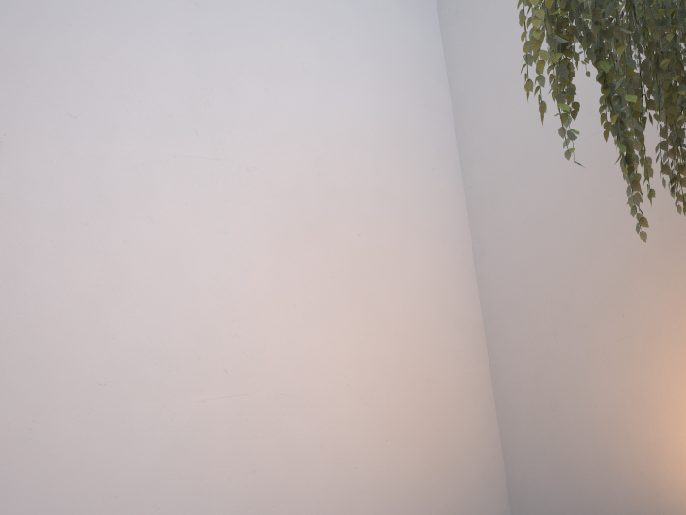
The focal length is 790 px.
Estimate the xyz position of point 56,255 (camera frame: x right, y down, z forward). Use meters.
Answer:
(-0.86, 0.01, 2.79)

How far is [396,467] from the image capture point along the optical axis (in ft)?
10.8

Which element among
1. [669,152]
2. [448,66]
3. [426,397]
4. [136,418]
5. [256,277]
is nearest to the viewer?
[669,152]

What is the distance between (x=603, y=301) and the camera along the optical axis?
10.6ft

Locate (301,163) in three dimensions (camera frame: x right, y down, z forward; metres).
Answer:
(-0.16, -0.38, 3.42)

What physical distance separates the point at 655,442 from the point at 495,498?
0.89m

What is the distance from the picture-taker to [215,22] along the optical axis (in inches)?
132

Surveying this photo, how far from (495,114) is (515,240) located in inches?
24.0

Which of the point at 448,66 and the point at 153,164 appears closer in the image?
the point at 153,164

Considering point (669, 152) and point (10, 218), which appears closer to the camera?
point (669, 152)

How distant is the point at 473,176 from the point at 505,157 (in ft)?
0.73

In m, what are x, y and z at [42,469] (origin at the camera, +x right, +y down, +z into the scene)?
(-0.85, 0.63, 2.60)

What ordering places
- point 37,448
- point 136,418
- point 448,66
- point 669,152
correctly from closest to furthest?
point 669,152
point 37,448
point 136,418
point 448,66

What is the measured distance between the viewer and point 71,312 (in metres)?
2.77

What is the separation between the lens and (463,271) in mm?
3802

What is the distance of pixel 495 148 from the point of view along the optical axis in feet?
12.4

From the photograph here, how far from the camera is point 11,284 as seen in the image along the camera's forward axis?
2699 mm

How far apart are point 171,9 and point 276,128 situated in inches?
21.2

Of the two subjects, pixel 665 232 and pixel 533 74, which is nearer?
pixel 665 232

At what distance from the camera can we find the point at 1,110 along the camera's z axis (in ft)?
9.27

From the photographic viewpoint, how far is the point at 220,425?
116 inches

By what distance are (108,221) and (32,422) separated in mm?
685

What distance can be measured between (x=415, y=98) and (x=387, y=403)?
1.46m
